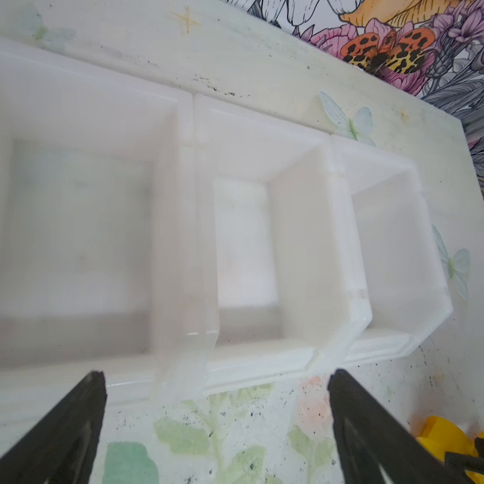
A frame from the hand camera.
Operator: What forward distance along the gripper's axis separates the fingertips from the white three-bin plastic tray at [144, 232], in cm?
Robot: Approx. 13.6 cm.
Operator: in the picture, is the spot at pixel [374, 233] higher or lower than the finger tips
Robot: Higher.
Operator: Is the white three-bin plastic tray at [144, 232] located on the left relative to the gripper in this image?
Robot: Yes
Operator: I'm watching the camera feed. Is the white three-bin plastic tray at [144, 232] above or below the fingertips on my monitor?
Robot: Above.
